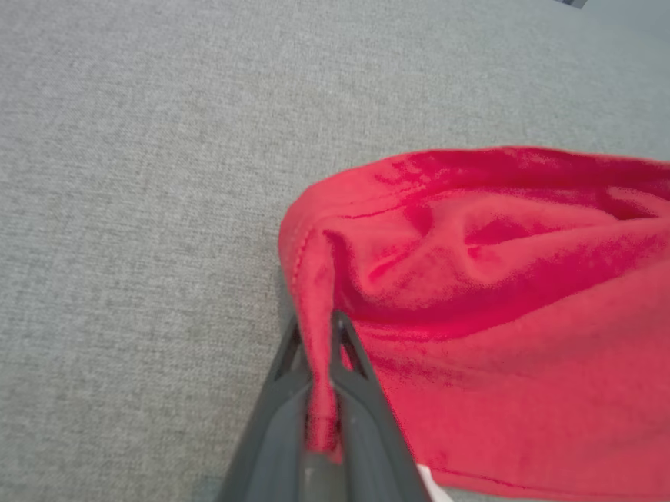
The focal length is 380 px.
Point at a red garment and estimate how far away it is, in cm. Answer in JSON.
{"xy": [595, 348], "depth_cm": 12.2}
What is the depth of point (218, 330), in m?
0.112
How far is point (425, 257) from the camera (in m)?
0.115
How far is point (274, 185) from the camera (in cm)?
13.5
